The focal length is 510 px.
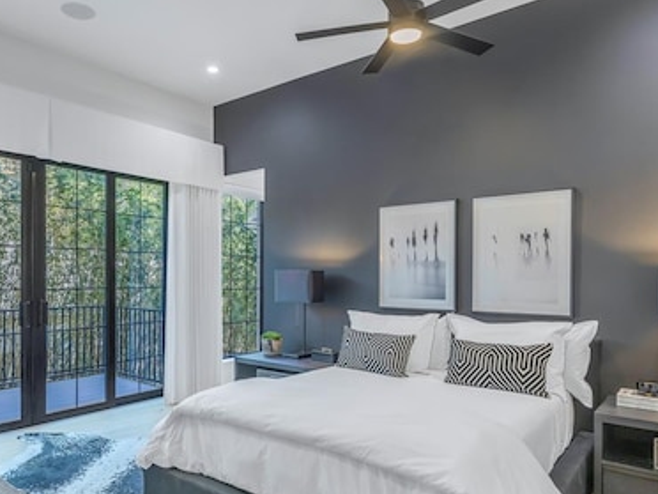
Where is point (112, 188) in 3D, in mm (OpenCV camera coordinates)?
(-2024, -537, 4591)

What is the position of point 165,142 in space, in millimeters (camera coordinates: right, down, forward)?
(-1586, -991, 4839)

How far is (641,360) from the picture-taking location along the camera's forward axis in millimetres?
3342

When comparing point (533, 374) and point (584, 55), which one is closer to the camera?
point (533, 374)

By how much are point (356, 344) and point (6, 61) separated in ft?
11.3

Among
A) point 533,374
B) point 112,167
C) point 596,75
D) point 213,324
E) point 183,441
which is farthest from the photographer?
point 213,324

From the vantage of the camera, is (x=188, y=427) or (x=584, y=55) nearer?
(x=188, y=427)

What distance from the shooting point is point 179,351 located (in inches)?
192

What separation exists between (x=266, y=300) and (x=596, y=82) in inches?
128

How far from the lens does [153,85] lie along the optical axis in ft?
16.0

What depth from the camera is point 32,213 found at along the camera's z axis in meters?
3.99

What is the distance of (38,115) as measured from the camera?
12.7 feet

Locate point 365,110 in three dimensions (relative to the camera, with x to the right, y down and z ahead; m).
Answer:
(0.28, -1.15, 4.58)

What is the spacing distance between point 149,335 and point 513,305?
337cm

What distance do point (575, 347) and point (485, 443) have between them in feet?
5.15

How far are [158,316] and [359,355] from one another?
2.37m

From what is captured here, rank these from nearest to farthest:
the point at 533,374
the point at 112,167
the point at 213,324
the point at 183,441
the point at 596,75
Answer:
1. the point at 183,441
2. the point at 533,374
3. the point at 596,75
4. the point at 112,167
5. the point at 213,324

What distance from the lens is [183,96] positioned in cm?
519

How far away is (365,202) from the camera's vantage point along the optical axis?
4.56m

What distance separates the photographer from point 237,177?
220 inches

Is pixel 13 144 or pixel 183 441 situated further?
pixel 13 144

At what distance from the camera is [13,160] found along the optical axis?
3.91 meters

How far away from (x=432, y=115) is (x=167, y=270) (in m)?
2.85
